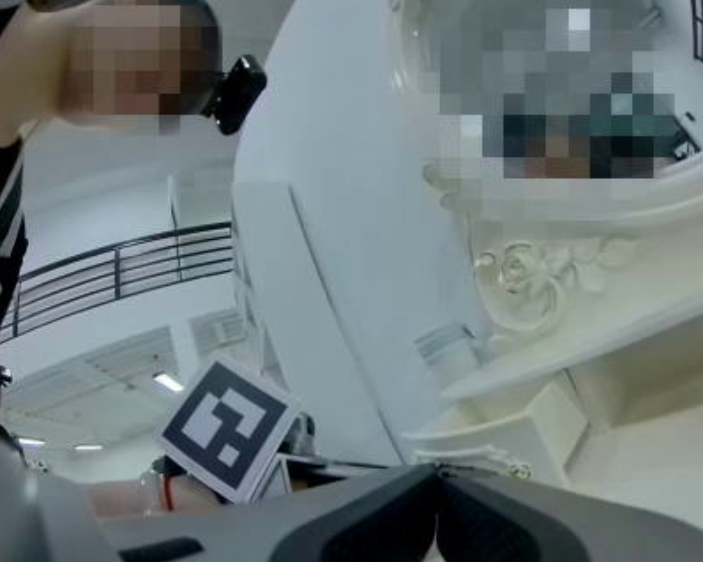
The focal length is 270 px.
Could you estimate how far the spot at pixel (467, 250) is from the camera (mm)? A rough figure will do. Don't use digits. four hundred forty-three millimetres
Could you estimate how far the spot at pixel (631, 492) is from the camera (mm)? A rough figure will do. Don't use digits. sixty-eight millimetres
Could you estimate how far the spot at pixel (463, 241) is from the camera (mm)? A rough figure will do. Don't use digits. four hundred fifty millimetres
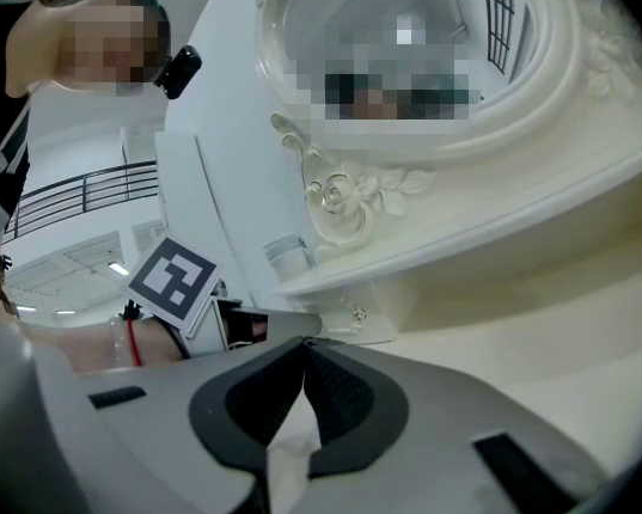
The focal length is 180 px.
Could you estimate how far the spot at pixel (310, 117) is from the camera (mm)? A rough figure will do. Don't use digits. two hundred fifty-six millimetres
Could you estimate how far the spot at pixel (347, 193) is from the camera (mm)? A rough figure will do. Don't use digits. two hundred sixty-four millimetres
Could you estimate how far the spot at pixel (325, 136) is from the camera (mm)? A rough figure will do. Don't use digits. two hundred fifty-five millimetres
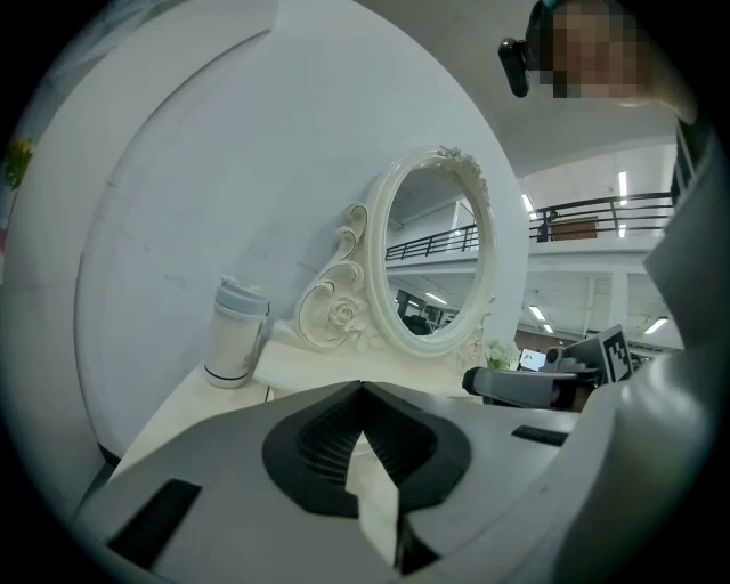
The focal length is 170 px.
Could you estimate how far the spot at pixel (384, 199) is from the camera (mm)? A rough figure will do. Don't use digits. three hundred sixty-seven millimetres
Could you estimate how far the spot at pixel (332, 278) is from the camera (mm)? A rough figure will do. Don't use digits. three hundred forty-six millimetres
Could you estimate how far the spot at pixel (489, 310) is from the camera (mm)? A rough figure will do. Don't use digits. five hundred seventy-seven millimetres
